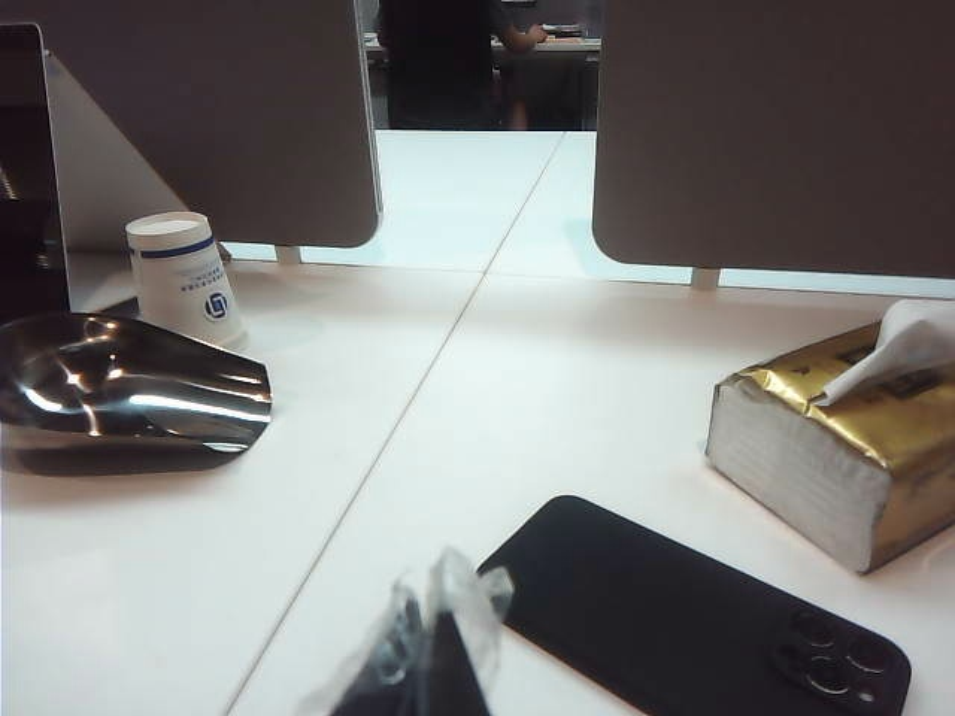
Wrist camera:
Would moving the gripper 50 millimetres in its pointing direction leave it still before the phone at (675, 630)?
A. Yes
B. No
A
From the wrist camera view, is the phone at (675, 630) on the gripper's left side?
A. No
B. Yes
A
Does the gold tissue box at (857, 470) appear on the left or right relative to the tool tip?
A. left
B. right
B
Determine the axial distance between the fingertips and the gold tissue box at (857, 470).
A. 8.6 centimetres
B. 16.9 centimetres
B
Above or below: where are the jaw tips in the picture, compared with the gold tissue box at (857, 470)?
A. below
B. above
A
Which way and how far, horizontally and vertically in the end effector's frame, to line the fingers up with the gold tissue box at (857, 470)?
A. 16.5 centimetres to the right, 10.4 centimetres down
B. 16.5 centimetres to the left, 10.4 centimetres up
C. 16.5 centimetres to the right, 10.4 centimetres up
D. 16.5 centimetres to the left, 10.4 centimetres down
A
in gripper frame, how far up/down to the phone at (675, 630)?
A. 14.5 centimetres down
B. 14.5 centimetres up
A
